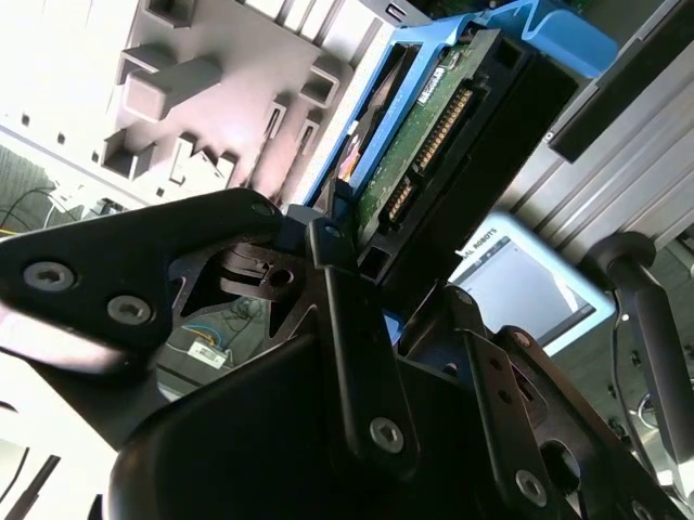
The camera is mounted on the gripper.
The spot at pixel (398, 159) lies at roughly 13.9 centimeters from the camera.
The distance from the camera to the spot at pixel (413, 289) is 12.9 centimeters.
The direct distance between the spot at pixel (119, 294) and the spot at pixel (422, 139) works out to 8.9 centimeters.
